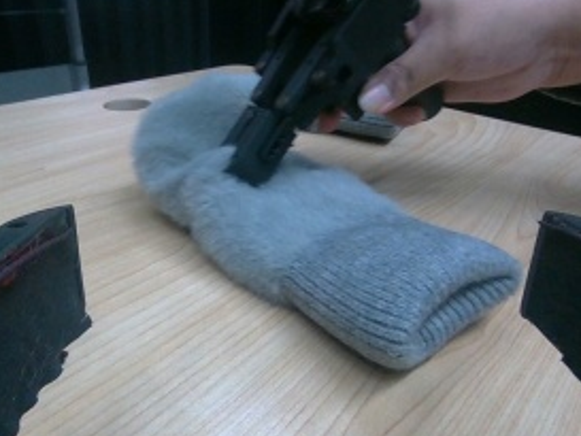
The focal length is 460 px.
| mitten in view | Yes. |
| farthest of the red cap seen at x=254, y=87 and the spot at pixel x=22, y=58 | Red cap not found. |
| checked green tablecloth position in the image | Checked green tablecloth not visible. |
